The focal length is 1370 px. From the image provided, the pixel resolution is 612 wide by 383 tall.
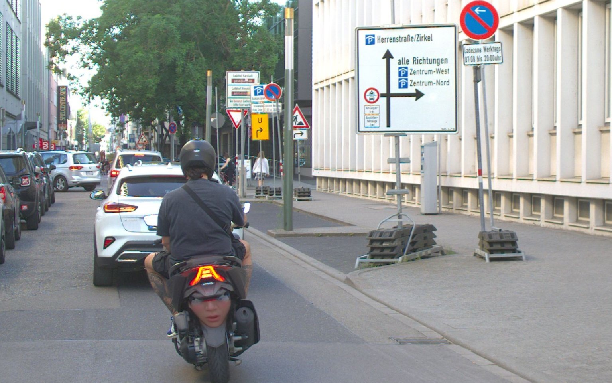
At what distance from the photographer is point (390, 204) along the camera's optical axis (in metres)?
37.0

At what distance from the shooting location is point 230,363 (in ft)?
29.6

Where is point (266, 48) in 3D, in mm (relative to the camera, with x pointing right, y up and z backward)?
(-1888, 6747, -64700)

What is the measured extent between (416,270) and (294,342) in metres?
6.40

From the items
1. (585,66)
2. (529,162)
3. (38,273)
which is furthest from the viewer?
(529,162)

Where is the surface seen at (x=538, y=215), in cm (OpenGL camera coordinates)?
(448, -47, -2640)

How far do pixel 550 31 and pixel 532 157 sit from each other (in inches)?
105

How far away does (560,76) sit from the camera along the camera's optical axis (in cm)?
2504

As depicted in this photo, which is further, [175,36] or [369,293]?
[175,36]

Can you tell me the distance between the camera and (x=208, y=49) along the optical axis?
65611 millimetres

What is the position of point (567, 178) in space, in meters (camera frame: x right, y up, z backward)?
(4.60, 0.22, -24.00)

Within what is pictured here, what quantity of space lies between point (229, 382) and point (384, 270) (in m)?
9.52

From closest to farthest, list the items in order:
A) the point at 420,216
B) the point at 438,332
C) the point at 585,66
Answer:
the point at 438,332, the point at 585,66, the point at 420,216

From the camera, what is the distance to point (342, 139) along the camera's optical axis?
49.5m

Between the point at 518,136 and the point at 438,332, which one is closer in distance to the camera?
the point at 438,332

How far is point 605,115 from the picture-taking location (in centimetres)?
2256

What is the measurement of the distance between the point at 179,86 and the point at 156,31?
7.13 metres

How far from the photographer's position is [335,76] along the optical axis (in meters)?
50.8

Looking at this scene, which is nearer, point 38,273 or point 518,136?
point 38,273

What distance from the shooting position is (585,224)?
77.1ft

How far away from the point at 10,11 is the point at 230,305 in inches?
2782

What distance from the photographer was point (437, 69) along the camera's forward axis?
65.8 feet

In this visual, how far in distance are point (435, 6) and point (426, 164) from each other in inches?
161
